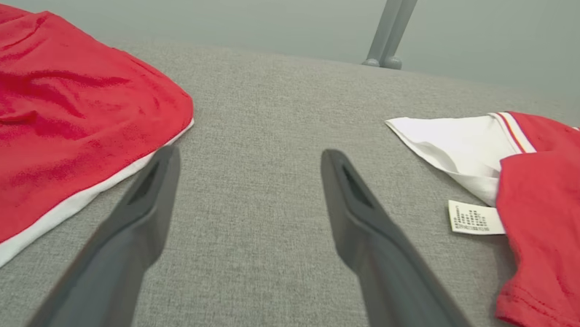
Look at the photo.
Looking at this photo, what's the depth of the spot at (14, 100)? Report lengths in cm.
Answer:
23.5 centimetres.
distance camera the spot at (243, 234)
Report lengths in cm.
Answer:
21.1 centimetres.
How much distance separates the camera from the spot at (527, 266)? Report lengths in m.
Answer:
0.228 metres.
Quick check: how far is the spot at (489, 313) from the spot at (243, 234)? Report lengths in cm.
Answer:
14.1 centimetres.
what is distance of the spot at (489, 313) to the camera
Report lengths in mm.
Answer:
211 millimetres.
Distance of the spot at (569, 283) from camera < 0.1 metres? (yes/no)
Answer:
No.
